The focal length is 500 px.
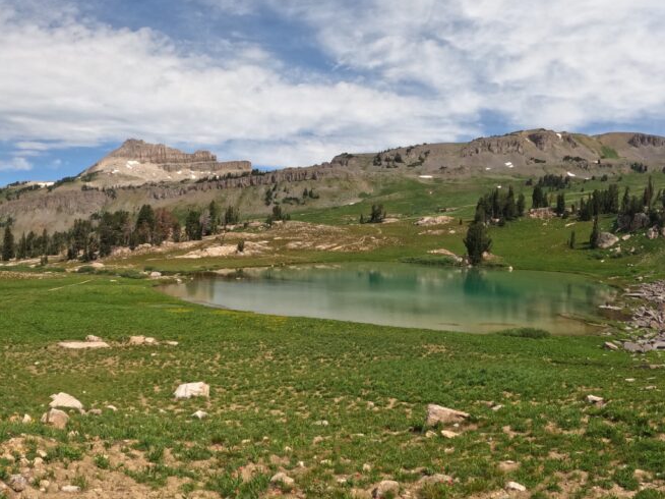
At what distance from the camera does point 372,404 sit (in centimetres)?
2577

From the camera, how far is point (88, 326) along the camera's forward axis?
51563mm

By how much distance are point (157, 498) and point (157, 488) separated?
2.18 ft

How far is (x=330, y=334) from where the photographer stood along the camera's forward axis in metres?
51.6

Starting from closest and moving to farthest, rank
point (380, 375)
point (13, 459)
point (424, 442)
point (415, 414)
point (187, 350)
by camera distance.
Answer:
1. point (13, 459)
2. point (424, 442)
3. point (415, 414)
4. point (380, 375)
5. point (187, 350)

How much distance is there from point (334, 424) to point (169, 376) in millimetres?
14993

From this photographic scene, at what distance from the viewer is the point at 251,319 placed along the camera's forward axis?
197 feet

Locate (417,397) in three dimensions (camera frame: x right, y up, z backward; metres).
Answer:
(4.68, -8.17, -26.76)

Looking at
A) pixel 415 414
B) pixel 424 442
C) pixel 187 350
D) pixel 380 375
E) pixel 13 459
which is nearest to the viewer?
pixel 13 459

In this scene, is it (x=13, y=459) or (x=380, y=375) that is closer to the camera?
(x=13, y=459)

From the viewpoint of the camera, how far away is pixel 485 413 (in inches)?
890

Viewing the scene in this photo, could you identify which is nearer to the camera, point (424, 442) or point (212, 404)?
point (424, 442)

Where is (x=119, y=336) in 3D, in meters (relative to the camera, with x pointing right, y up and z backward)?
(-19.67, -8.27, -47.20)

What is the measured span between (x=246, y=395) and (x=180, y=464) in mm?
11998

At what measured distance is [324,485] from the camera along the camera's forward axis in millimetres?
14976

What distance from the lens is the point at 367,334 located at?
51823 millimetres

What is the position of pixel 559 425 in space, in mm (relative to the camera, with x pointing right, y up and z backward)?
(9433, -7320, -19930)

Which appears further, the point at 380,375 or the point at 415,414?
the point at 380,375

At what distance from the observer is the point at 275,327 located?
181 ft

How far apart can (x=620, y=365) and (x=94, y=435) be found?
36.0 metres

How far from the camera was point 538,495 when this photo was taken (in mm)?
13798

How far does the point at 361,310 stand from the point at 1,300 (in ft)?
160

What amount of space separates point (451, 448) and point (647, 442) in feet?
22.2
